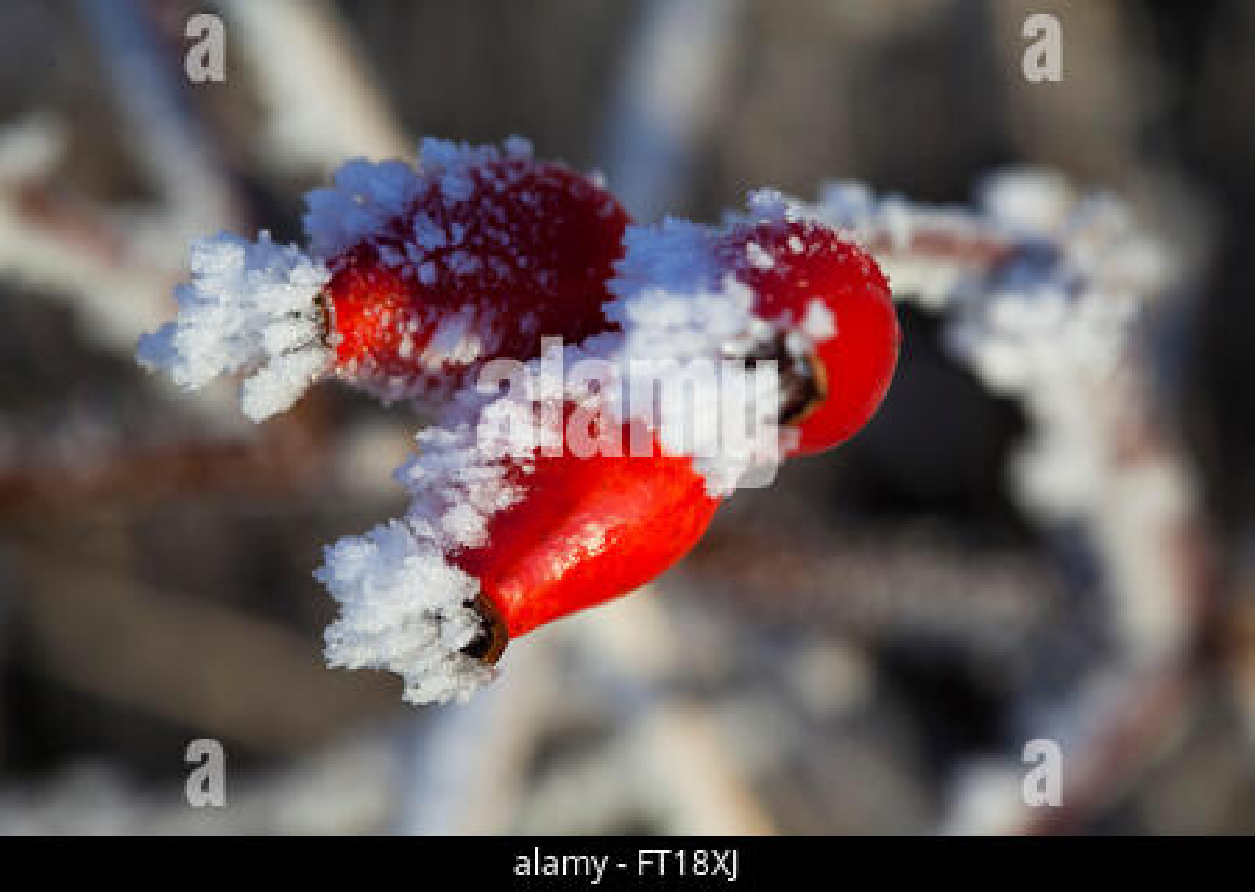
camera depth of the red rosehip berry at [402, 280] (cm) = 9
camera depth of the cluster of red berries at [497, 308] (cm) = 9
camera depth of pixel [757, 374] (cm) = 9
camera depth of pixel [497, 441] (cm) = 9
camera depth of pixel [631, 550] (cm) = 9
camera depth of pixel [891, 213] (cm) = 12
